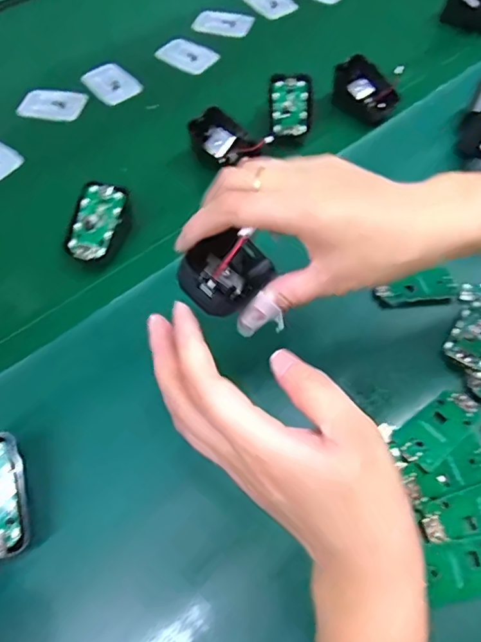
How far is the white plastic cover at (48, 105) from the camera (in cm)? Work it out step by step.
Edge pixels: (20, 103), (84, 108)
Real span ≈ 7.0 cm
Span in pixels = sqrt((84 - 20)^2 + (108 - 103)^2) = 64 px
Focal length ≈ 470 px
Depth = focal length * real span / span in pixels = 470 * 7.0 / 64 = 51.4 cm
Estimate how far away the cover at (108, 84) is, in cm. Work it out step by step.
Edge pixels: (81, 78), (142, 89)
Real span ≈ 7.1 cm
Span in pixels = sqrt((142 - 81)^2 + (89 - 78)^2) = 62 px
Depth = focal length * real span / span in pixels = 470 * 7.1 / 62 = 53.8 cm
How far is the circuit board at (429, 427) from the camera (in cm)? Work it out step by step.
Edge pixels: (466, 394), (405, 460)
Real span ≈ 5.9 cm
Span in pixels = sqrt((466 - 405)^2 + (460 - 394)^2) = 90 px
Depth = focal length * real span / span in pixels = 470 * 5.9 / 90 = 30.8 cm
